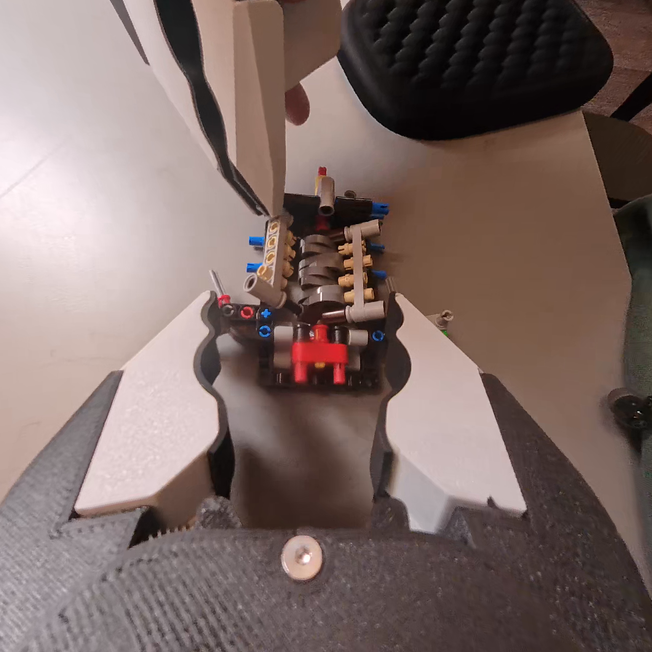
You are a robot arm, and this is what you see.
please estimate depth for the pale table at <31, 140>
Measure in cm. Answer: 18.1 centimetres
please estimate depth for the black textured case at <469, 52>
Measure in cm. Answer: 22.2 centimetres
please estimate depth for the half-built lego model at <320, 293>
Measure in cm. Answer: 14.0 centimetres
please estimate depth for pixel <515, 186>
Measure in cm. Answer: 21.9 centimetres
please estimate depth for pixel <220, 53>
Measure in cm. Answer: 9.8 centimetres
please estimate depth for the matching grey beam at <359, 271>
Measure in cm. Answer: 14.7 centimetres
